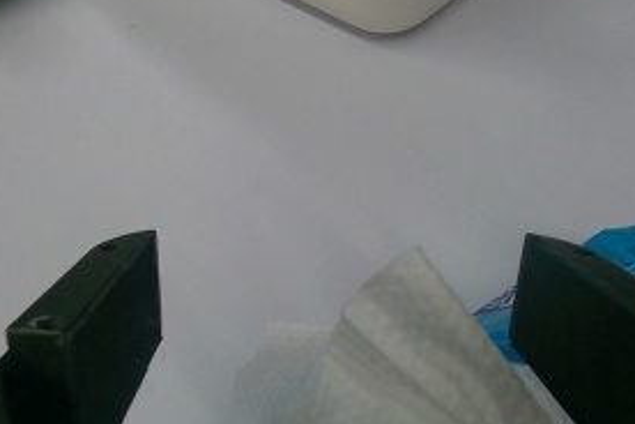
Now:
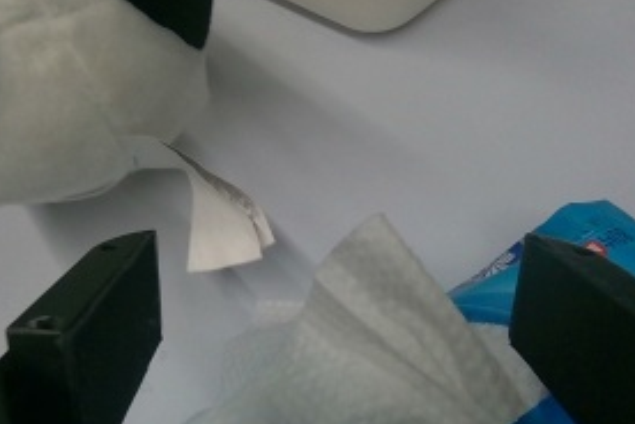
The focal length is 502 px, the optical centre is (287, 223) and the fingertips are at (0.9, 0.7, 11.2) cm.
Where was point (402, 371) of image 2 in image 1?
[440, 420]
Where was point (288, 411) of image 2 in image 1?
out of view
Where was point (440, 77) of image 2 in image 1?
[453, 84]
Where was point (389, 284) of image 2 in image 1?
[427, 325]
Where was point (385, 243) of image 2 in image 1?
[423, 280]
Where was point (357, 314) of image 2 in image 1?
[390, 355]
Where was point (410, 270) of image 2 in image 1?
[452, 312]
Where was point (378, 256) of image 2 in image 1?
[415, 295]
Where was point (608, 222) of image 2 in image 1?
out of view
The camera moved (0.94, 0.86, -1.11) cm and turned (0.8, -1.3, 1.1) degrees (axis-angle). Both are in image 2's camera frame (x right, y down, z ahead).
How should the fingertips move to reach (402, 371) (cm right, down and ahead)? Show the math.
In image 1: (440, 420)
Lens distortion: small
Without the rotation = (440, 420) rotated by (-0.8, 1.3, -1.1) degrees = (457, 426)
Disparity in x = 457 - 402 = 55 px
Pixels from centre = 457 - 287 = 170 px
Depth = (focal length × move right - pixels from centre × move ahead) / disparity = (502 × 0.94 - 170 × (-1.11)) / 55 = (471.88 - (-188.7)) / 55 = 660.58 / 55 = 12.0 cm
Right of the camera = (x - centre x) × depth / focal length = (402 - 287) × 12.0 / 502 = 2.7 cm
Down from the camera = (y - centre y) × depth / focal length = (371 - 223) × 12.0 / 502 = 3.5 cm
From the fingertips = (right, down, depth) - fingertips = (2.7, 3.5, 12.0) - (0.9, 0.7, 11.2) = (1.8, 2.8, 0.8) cm
Between the fingers? no
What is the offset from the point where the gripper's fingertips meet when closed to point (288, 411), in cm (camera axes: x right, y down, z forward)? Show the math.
In image 1: out of view, so can't triangulate
Depth by eye ≈ 12.5 cm
Right of the camera = (x - centre x) × depth / focal length = (288 - 287) × 12.5 / 502 = 0.0 cm
Down from the camera = (y - centre y) × depth / focal length = (411 - 223) × 12.5 / 502 = 4.7 cm
From the fingertips = (right, down, depth) - fingertips = (0.0, 4.7, 12.5) - (0.9, 0.7, 11.2) = (-0.9, 4.0, 1.3) cm
Between the fingers? no
